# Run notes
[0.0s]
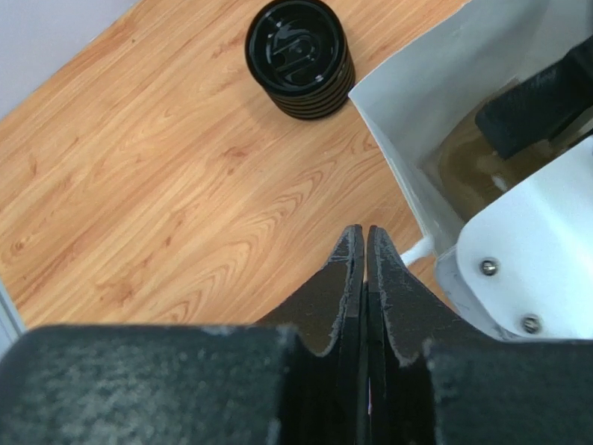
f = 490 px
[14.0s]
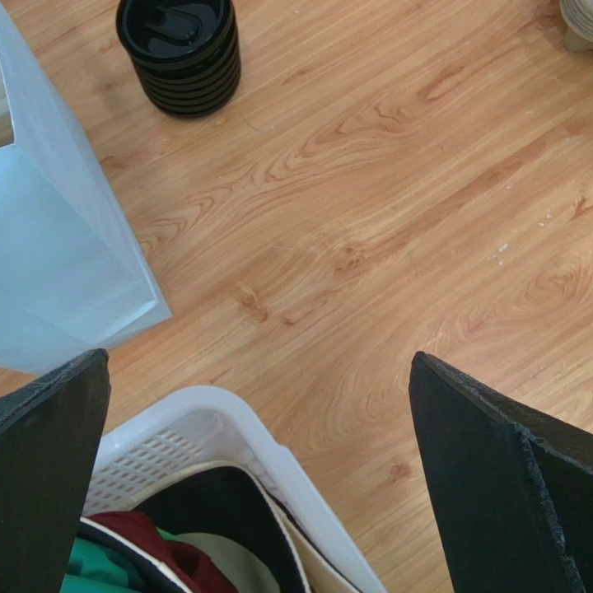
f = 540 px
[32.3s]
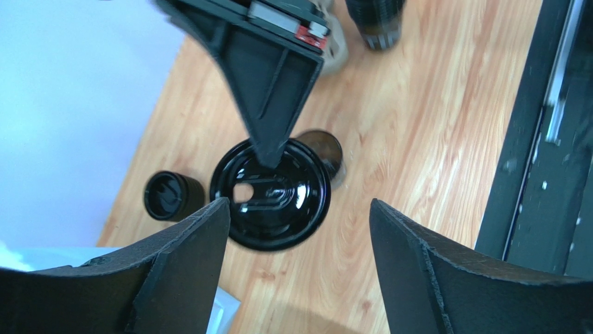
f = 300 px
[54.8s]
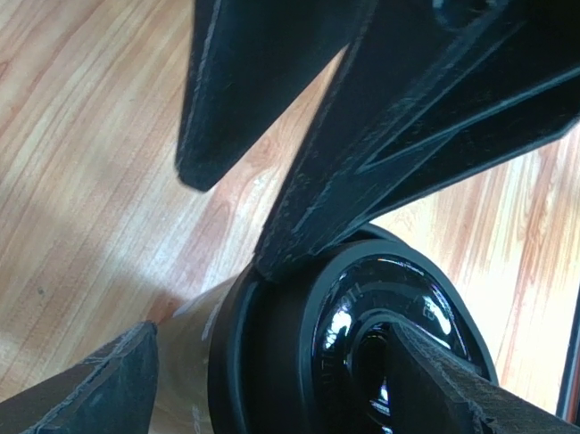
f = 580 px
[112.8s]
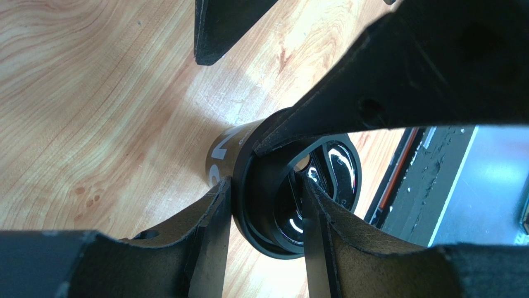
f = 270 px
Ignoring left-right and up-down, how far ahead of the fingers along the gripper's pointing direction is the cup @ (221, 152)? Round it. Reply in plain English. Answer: 4 centimetres.
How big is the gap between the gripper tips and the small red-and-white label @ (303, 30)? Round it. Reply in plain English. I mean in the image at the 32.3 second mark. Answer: My estimate: 10 centimetres.
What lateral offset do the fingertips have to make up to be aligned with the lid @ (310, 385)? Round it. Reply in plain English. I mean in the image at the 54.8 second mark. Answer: Close to 1 centimetre to the right.
